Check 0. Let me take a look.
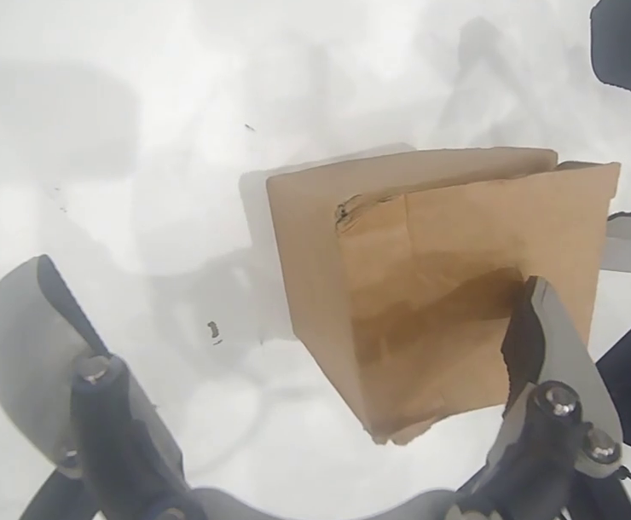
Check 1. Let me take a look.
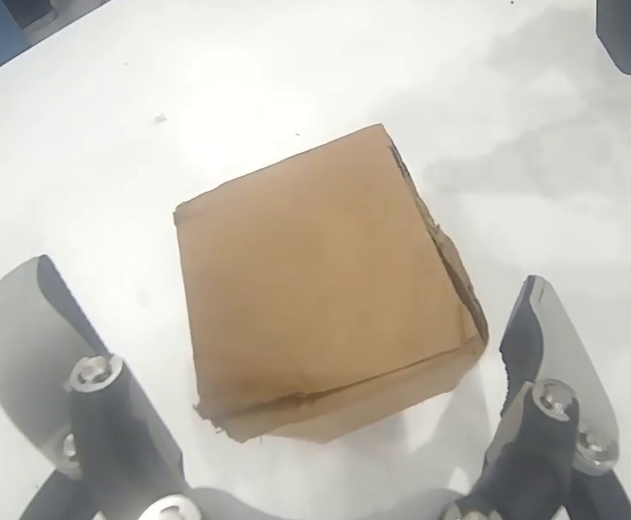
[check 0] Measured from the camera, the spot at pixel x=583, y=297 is 12.6 cm away.
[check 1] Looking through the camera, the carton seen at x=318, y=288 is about 12.3 cm away.
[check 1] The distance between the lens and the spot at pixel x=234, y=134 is 27.4 cm.
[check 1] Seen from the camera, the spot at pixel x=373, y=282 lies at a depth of 12.0 cm.
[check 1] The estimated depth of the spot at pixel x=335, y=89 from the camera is 27.0 cm.
